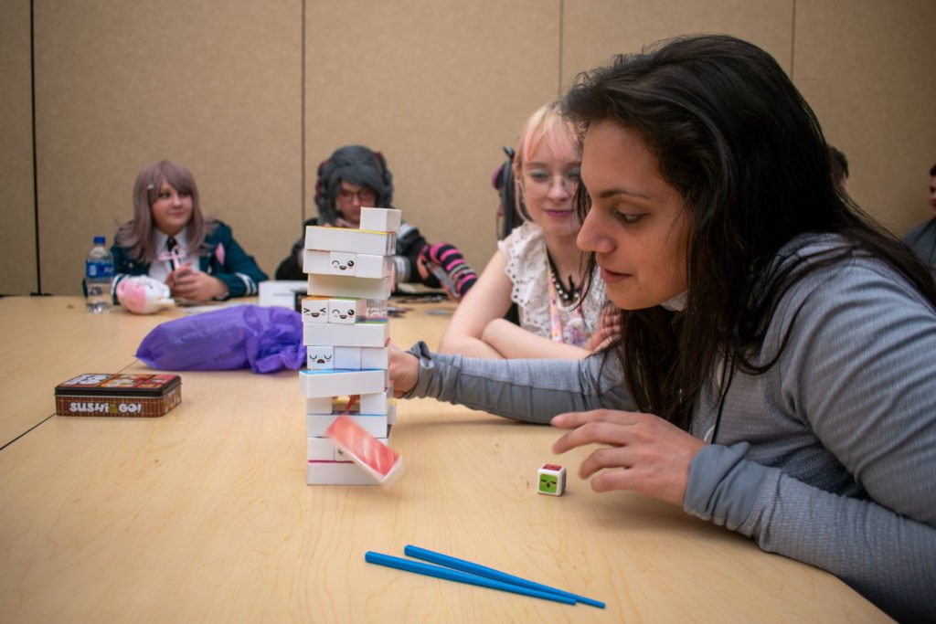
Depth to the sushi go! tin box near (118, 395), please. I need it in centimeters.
128.7

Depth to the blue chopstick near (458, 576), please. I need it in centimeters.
88.7

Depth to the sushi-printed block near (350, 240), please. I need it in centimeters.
104.6

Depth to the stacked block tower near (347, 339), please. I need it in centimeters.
105.1

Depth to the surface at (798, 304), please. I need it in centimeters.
92.7

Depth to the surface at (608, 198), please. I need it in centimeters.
99.9

